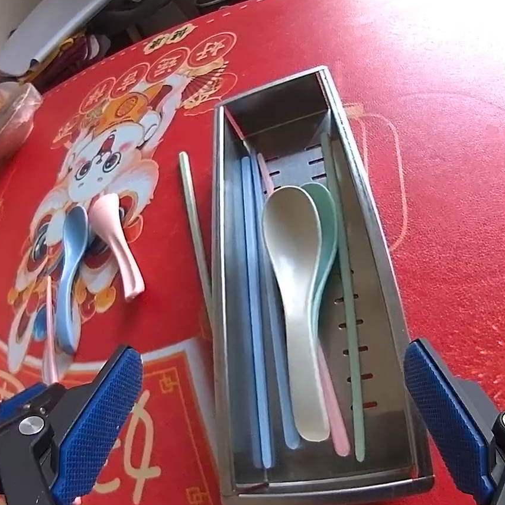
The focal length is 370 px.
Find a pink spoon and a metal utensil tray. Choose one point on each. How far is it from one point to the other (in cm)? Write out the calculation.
Pink spoon: pixel (106, 211), depth ≈ 31.1 cm
Metal utensil tray: pixel (283, 118), depth ≈ 29.3 cm
Offset across the image ≈ 17.8 cm
Depth offset = 31.1 − 29.3 = 1.8 cm
Distance = √(offset across the image² + depth offset²) = √(17.8² + 1.8²) = 17.9 cm
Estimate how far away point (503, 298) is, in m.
0.174
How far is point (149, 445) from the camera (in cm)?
21.0
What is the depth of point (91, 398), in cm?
8.5
